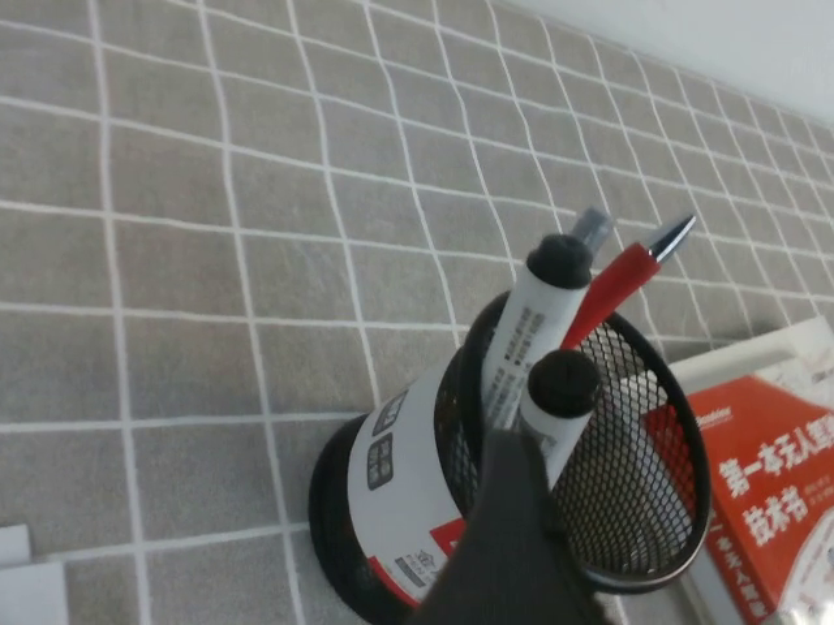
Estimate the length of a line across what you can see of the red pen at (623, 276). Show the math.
True span: about 1.1 cm
Edge pixels: (611, 263), (636, 290)
Span in pixels = sqrt((636 - 611)^2 + (290 - 263)^2) = 37 px
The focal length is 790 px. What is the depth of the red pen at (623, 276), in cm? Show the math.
Distance from the camera = focal length * true span / span in pixels = 790 * 1.1 / 37 = 23.5 cm
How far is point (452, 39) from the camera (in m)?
0.458
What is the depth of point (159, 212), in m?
0.299
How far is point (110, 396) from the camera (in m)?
0.257
